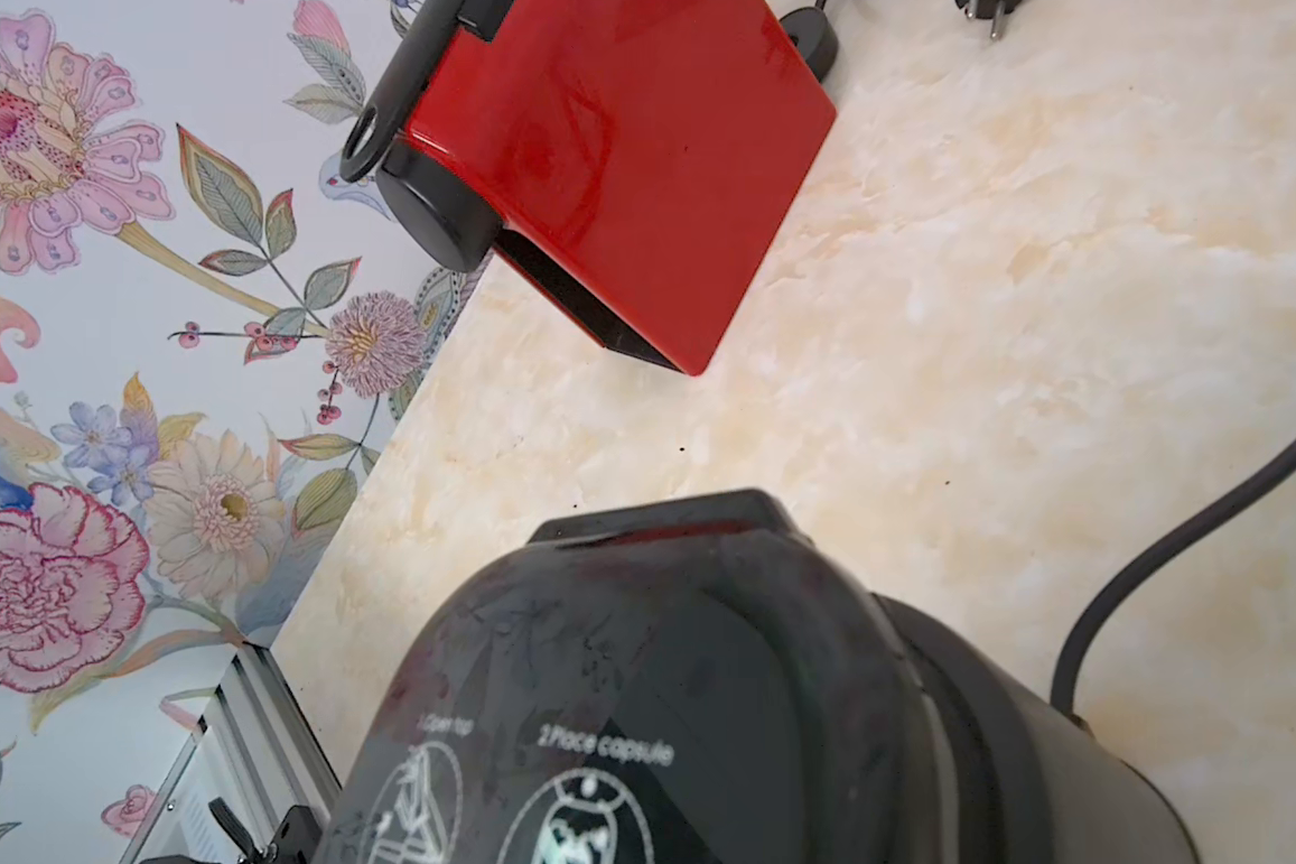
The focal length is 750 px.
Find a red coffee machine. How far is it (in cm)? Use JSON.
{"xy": [596, 120], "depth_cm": 37.3}
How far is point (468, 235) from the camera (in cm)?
36.5
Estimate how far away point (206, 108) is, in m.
0.564
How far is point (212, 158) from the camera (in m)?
0.574
